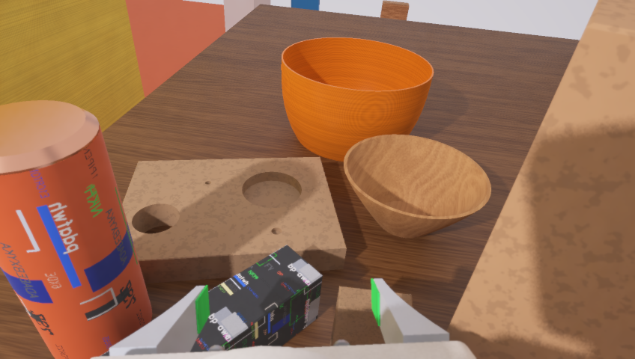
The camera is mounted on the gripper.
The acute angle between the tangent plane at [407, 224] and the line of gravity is 32 deg.
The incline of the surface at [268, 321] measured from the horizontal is 90 deg.
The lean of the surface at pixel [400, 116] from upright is 5 deg.
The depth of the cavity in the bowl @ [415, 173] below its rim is 5 centimeters.
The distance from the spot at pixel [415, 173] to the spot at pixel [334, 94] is 10 centimeters.
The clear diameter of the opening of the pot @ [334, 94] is 15 centimeters.
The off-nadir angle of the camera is 54 deg.
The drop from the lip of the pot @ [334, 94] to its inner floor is 7 centimeters.
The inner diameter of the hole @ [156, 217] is 3 centimeters.
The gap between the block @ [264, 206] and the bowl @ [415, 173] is 2 centimeters.
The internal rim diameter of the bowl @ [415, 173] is 10 centimeters.
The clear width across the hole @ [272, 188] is 5 centimeters.
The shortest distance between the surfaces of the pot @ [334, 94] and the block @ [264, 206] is 2 centimeters.
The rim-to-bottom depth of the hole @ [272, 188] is 1 centimeter.
